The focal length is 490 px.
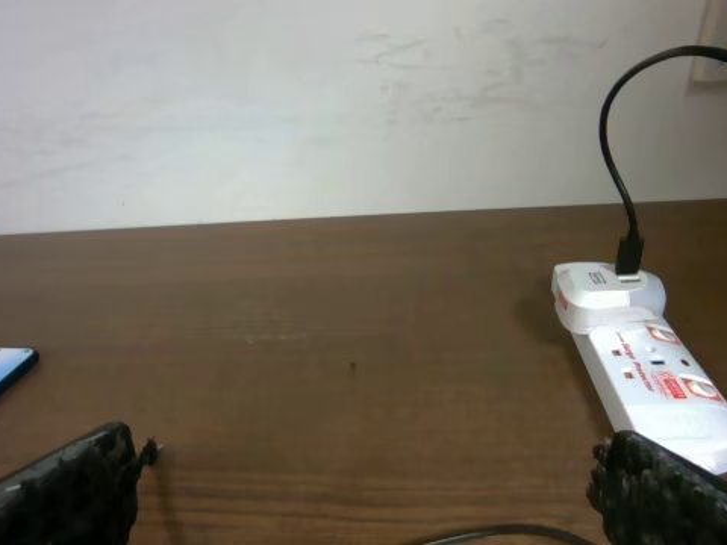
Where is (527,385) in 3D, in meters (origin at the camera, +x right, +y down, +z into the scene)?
(0.116, 0.079, 0.343)

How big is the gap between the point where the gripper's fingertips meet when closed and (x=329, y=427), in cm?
24.1

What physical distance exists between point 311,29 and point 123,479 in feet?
1.750

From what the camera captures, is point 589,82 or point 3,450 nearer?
point 3,450

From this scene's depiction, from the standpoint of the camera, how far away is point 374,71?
1.800 ft

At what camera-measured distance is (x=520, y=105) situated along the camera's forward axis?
1.830 feet

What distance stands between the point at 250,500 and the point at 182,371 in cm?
14.1

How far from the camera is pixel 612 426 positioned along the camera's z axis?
0.997 ft

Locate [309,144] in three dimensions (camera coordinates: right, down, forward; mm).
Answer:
(-64, -154, 594)

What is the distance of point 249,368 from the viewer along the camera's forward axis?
0.385m

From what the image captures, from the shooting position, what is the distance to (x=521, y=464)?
28.7 centimetres

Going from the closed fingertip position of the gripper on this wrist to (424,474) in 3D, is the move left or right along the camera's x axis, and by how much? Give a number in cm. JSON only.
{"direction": "right", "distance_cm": 3.4}

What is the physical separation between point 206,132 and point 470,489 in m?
0.497

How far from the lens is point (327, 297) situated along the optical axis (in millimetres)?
465

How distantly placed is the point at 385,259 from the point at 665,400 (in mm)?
297

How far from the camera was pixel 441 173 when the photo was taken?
602mm

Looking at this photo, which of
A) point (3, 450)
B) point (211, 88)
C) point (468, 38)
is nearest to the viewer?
point (3, 450)

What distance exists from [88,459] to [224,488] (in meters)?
0.234

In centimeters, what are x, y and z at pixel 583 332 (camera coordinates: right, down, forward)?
(15.6, 4.2, 34.4)

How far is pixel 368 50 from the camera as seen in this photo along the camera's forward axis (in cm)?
53.8

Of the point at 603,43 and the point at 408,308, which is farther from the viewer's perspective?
the point at 603,43

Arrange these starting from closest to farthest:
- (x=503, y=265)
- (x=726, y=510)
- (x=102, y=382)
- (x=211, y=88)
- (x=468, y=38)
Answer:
(x=726, y=510) → (x=102, y=382) → (x=503, y=265) → (x=468, y=38) → (x=211, y=88)

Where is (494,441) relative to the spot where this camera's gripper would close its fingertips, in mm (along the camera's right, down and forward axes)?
(80, 70, 208)

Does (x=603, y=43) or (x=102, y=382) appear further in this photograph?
(x=603, y=43)

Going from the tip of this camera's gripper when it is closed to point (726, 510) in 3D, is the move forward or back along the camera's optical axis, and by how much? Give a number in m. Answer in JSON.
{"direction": "back", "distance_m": 0.031}

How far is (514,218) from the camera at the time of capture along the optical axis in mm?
586

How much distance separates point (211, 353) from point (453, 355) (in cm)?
19.5
